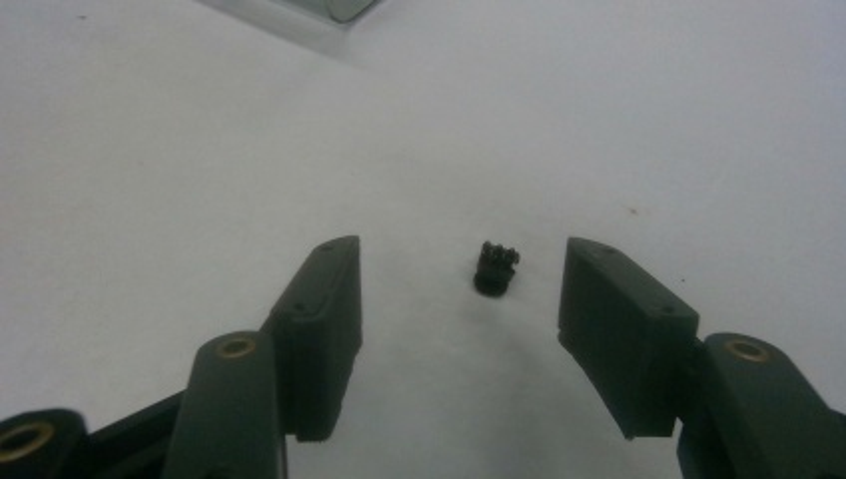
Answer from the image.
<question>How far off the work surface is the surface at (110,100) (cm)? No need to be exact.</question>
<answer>0</answer>
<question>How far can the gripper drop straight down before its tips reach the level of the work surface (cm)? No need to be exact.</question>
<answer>2</answer>
